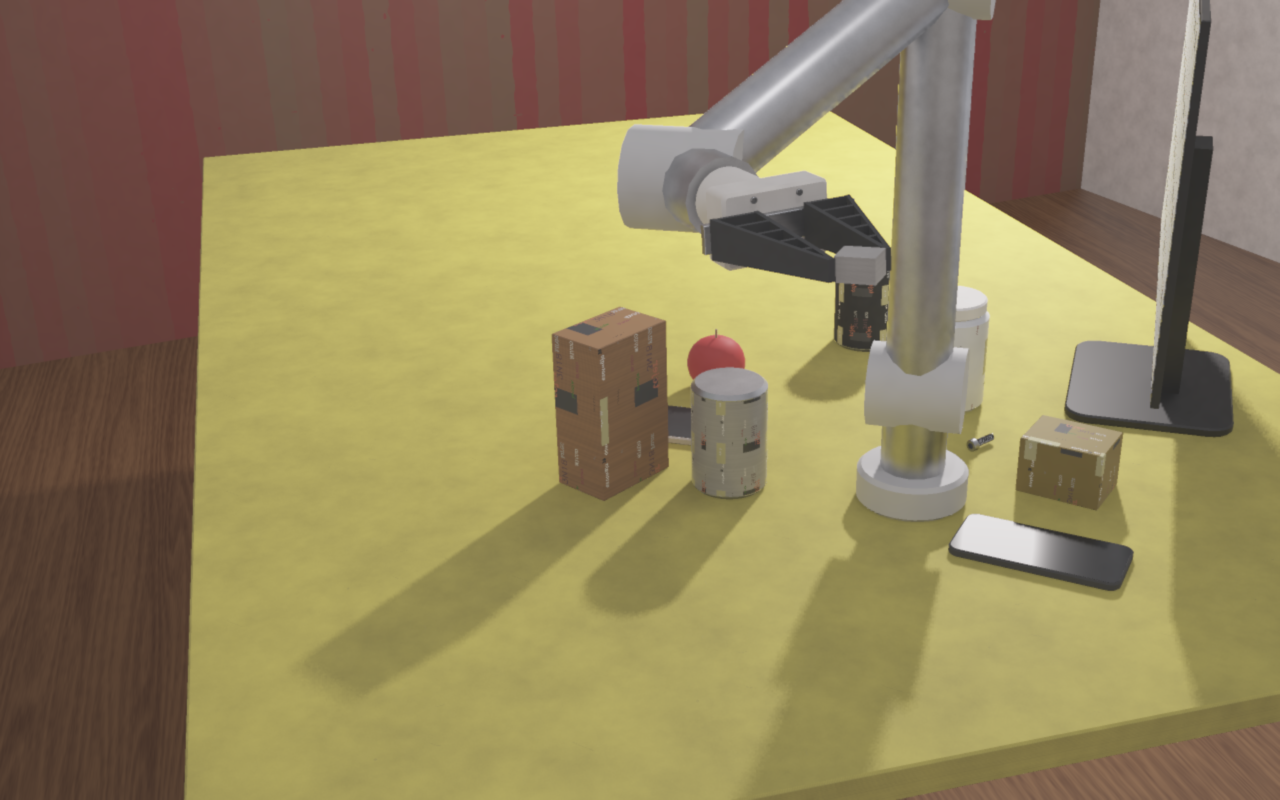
The box at (1069, 462) sits 1.36 metres from the camera.
From the viewpoint of this photo, the spot at (1004, 745) is 1.05 metres away.
Of the can at (729, 433) and the spot at (237, 256), the camera is closer to the can at (729, 433).
The phone at (1042, 552) appears at a camera distance of 1.28 metres.
